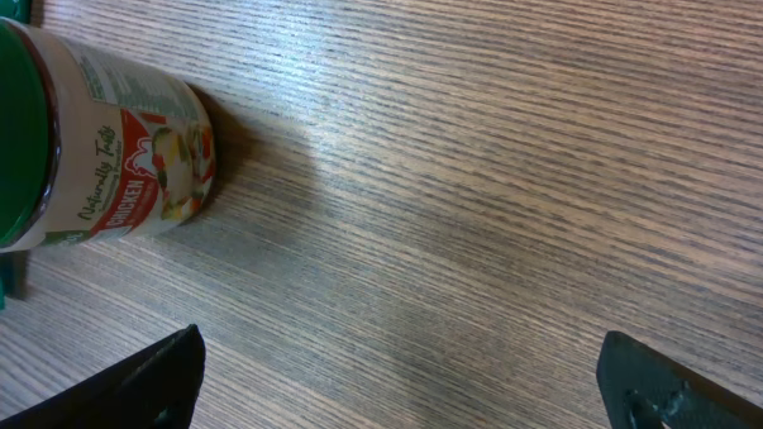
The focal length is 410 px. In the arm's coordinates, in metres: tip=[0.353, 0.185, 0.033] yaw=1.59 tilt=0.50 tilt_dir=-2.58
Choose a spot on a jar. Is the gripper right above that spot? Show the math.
Jar: at (114, 138)
Going straight down, the gripper lands at: (437, 303)
Gap right in the image ≈ -0.088 m
Gap up in the image ≈ 0.052 m
Image right, in the arm's axes = (cos(yaw), sin(yaw)) = (cos(1.59), sin(1.59)) = (-0.019, 1.000)
Image up, in the arm's axes = (-sin(yaw), cos(yaw)) = (-1.000, -0.019)
Move = gap right × image right + gap up × image up = -0.088 × (-0.019, 1.000) + 0.052 × (-1.000, -0.019) = (-0.050, -0.089) m
Target = tip + move = (0.353, 0.185) + (-0.050, -0.089) = (0.303, 0.096) m
Length of the move = √((-0.050)² + (-0.089)²) = 0.102 m
Lined up (within 0.02 m)? 0.102 ≥ 0.02, so no
